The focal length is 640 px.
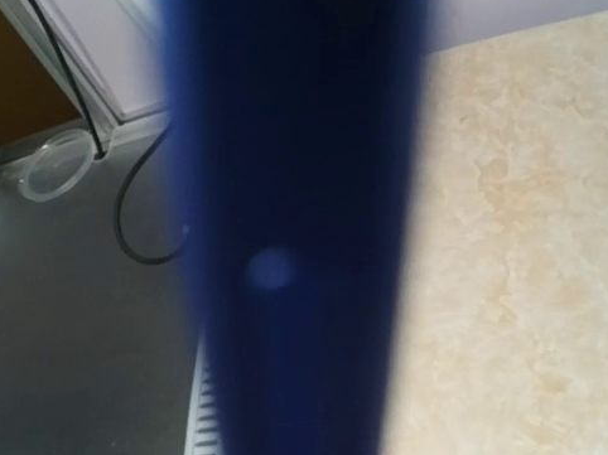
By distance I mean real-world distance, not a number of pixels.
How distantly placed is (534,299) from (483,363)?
0.063 metres

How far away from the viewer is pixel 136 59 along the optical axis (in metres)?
0.734

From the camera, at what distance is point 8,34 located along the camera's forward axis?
54.74 inches

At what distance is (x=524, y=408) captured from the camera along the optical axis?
1.349 ft

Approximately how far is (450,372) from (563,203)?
0.170 meters

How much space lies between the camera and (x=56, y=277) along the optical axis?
0.657 metres

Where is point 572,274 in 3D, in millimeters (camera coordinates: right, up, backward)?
(200, -34, -460)

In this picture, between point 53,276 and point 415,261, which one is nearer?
point 415,261

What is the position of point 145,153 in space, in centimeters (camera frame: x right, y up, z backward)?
(-18.4, 8.7, -73.5)

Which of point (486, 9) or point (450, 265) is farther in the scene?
point (486, 9)

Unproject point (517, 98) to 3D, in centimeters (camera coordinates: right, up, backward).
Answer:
(20.2, 12.2, -58.8)

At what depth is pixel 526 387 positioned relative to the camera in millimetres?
420

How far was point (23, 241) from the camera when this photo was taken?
2.362 ft

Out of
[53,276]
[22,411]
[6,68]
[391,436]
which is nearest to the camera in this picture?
[391,436]

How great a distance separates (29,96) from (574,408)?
4.940 ft

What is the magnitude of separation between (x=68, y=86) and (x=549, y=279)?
0.565 m

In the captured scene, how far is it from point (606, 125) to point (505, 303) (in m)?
0.198

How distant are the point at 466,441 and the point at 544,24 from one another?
487mm

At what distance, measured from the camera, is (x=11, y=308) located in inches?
25.80

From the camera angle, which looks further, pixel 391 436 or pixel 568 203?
pixel 568 203

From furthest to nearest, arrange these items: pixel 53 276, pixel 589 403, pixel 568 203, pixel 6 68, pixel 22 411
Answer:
pixel 6 68 → pixel 53 276 → pixel 22 411 → pixel 568 203 → pixel 589 403

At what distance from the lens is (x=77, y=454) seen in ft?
1.671

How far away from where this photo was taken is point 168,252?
62.2 cm
